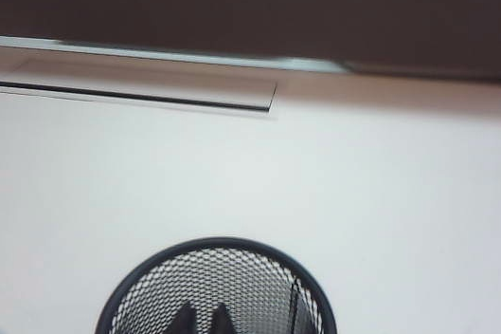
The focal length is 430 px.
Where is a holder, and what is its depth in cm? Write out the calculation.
Position in the image: (312, 307)
Endpoints: (103, 310), (331, 310)
Apparent size = 331 - 103 = 228 px
Physical size: about 8.2 cm
Depth = focal length * physical size / apparent size = 430 * 8.2 / 228 = 15.5 cm
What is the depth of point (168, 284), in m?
0.184
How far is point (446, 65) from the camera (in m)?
0.604
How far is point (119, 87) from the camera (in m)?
0.550
